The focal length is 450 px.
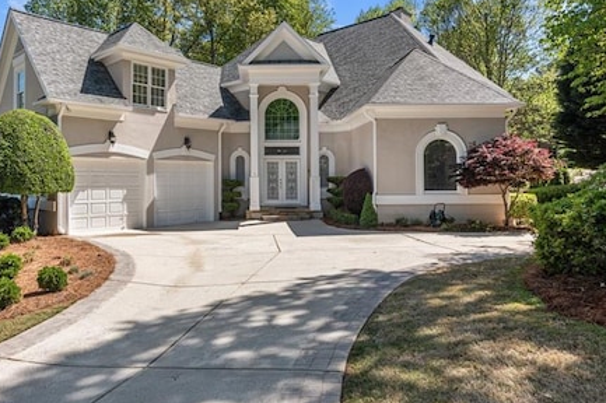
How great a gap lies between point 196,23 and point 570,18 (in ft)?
86.8

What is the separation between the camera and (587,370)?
416 centimetres

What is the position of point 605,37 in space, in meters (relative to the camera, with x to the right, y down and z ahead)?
(5.32, -2.96, 8.64)

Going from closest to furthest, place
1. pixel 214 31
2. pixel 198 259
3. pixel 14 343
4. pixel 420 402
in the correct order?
pixel 420 402
pixel 14 343
pixel 198 259
pixel 214 31

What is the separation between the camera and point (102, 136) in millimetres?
14207

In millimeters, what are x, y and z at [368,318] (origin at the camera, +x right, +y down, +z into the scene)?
(760, 1397, 5699)

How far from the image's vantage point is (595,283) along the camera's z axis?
6.63m

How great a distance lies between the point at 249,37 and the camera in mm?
29377

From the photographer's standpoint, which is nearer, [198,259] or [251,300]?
[251,300]

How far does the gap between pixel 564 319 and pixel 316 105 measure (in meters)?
13.6

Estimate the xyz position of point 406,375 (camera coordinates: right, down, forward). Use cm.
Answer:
(86, 149, 413)

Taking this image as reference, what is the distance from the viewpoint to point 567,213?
6.83m

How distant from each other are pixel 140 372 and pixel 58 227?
426 inches

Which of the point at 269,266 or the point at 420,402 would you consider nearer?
the point at 420,402

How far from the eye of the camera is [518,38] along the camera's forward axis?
32823 millimetres

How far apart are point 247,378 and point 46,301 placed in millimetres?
4183

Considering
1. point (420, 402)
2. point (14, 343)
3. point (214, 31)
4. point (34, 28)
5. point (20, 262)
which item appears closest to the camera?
point (420, 402)

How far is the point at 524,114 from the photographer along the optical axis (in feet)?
104

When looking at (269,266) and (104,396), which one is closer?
(104,396)

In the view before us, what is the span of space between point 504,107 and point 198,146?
10740mm

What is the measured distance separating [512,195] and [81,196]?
1438 centimetres

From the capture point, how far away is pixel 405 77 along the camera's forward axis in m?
16.6

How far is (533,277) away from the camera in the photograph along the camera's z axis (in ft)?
23.8
